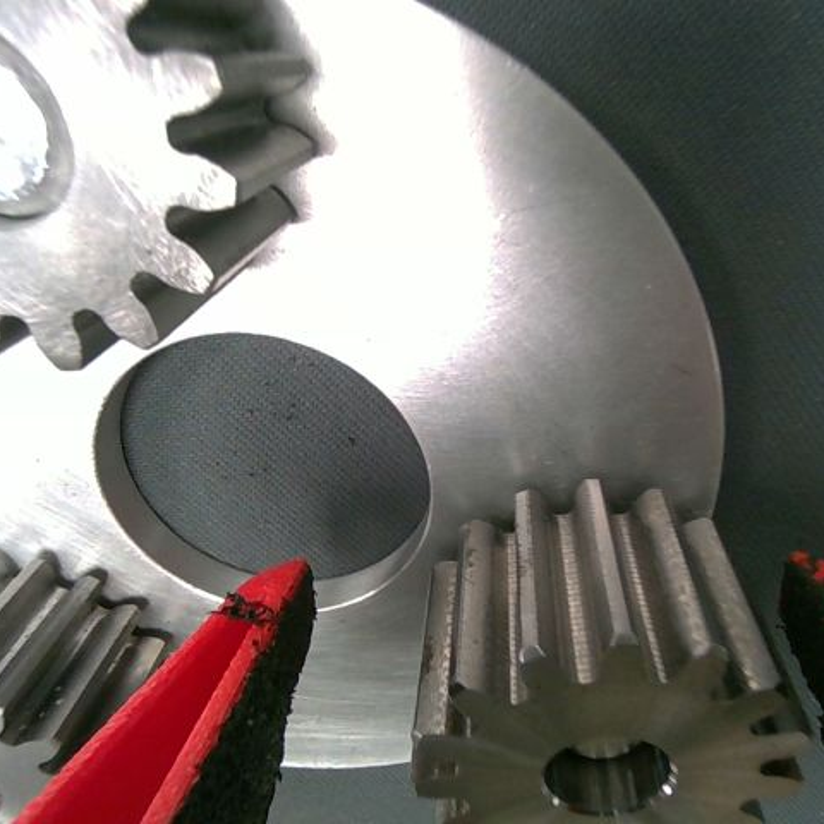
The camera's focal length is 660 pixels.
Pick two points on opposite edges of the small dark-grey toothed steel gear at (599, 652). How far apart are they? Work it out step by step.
Actual size ≈ 4.3 cm
Opposite edges: (424, 652), (768, 652)
Size in pixels = 768 − 424 = 344 px
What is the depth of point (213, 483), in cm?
10.6
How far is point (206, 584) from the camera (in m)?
0.110
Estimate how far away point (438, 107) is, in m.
0.075
